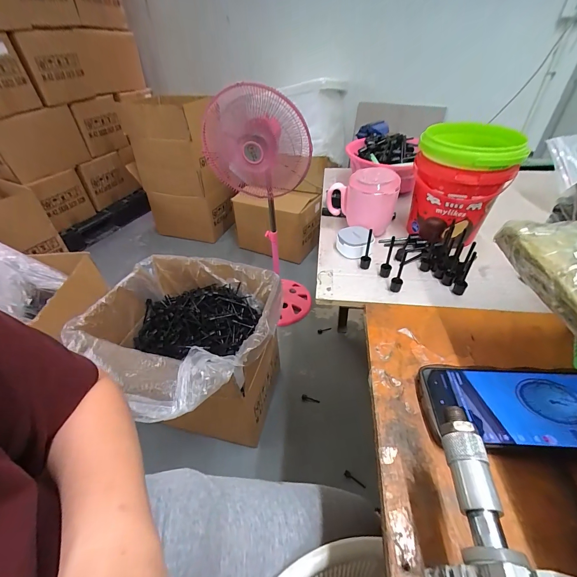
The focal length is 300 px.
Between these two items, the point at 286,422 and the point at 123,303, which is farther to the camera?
the point at 286,422

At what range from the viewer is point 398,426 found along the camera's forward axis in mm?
269

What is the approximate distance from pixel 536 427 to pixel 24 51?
7.479ft

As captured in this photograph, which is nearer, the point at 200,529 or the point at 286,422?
the point at 200,529

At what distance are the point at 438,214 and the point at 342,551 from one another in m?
0.455

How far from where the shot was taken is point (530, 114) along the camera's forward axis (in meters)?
1.315

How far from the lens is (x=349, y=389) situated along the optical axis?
1041mm

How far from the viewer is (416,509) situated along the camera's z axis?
22.3cm

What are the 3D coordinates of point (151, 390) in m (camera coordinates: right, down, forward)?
(-0.269, 0.200, 0.589)

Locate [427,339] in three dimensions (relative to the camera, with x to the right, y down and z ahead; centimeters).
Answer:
(15.8, 5.8, 34.2)

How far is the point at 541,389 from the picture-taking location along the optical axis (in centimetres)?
27.7

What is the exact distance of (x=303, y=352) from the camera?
1.205 meters

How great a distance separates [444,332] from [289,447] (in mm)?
775

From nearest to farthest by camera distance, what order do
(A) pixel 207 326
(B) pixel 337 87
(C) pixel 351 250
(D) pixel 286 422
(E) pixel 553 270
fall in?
(E) pixel 553 270, (C) pixel 351 250, (A) pixel 207 326, (D) pixel 286 422, (B) pixel 337 87

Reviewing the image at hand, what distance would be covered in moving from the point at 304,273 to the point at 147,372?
1063mm

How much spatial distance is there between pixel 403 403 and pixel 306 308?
108.3cm

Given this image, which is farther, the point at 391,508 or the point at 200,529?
the point at 200,529

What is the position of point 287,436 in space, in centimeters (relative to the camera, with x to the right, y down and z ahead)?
(-0.2, 48.5, 97.8)

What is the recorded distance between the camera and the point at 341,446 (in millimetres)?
921

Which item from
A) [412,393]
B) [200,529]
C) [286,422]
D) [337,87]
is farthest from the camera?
[337,87]

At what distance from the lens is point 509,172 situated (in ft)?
1.301

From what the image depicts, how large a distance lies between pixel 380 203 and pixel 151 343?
2.375 ft

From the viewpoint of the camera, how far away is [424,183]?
1.464ft
